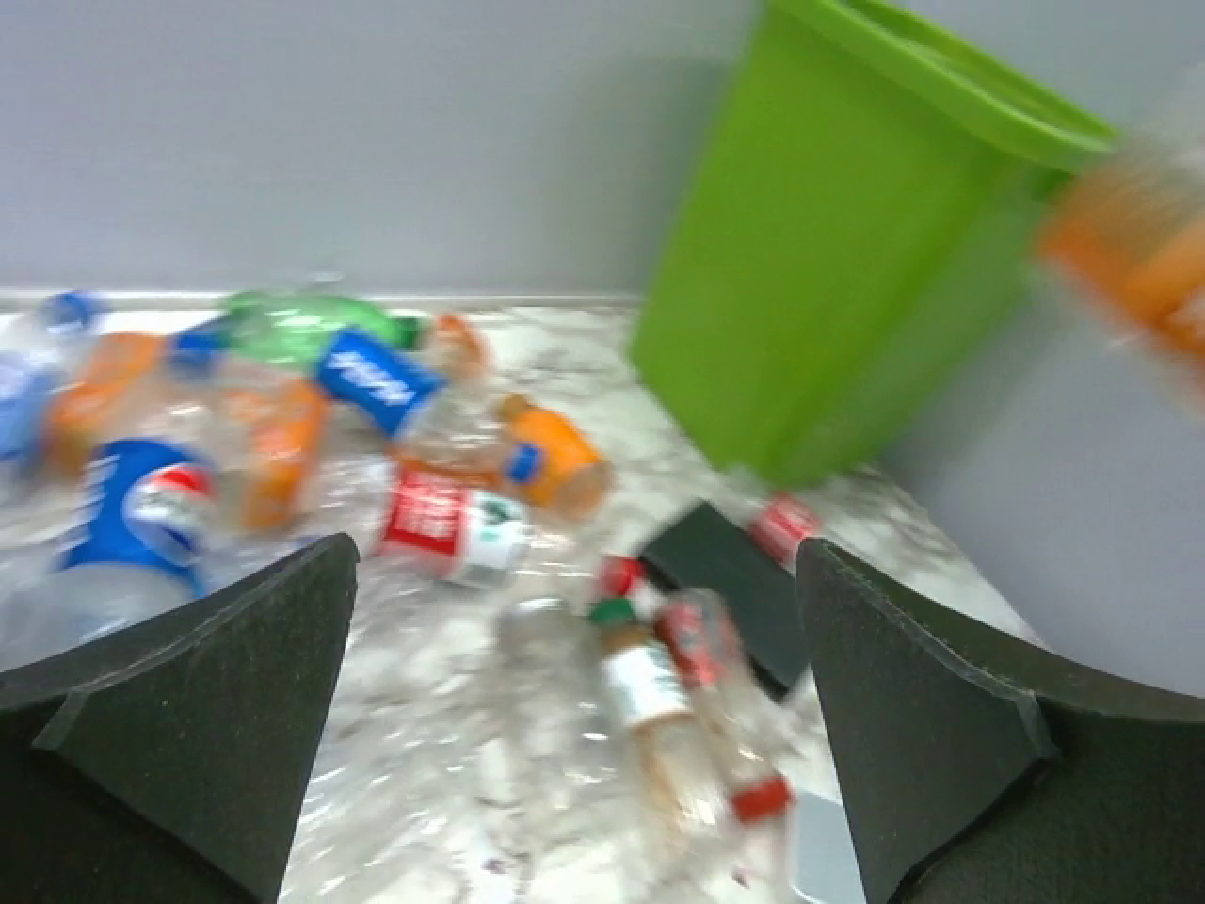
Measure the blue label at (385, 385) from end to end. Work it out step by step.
Real size: about 7.6 cm
Edge pixels: (330, 346), (416, 407)
Apparent size = sqrt((416 - 330)^2 + (407 - 346)^2) = 105 px
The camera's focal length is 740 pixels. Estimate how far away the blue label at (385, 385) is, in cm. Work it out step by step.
Depth = focal length * real size / apparent size = 740 * 7.6 / 105 = 53.6 cm
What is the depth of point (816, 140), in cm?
58.0
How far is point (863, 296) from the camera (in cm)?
56.9
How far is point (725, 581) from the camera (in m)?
0.578
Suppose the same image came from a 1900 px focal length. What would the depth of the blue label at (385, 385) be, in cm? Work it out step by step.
Depth = focal length * real size / apparent size = 1900 * 7.6 / 105 = 137.5 cm
